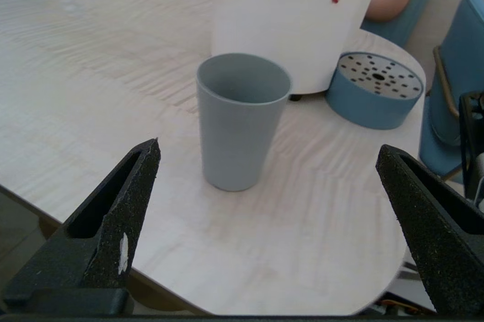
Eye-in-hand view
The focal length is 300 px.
The physical length of the cup comes to roughly 0.130 m.
The estimated width of the cup is 0.068 m.
